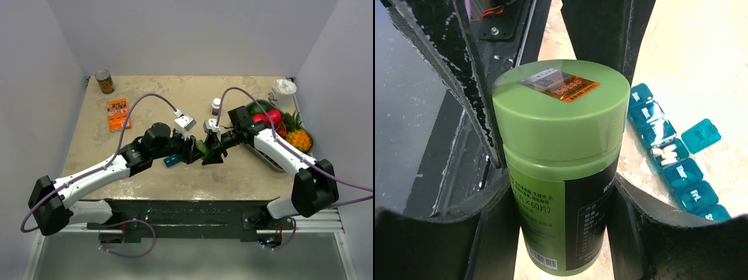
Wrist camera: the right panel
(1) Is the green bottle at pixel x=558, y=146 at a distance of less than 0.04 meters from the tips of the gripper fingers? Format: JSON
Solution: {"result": false}
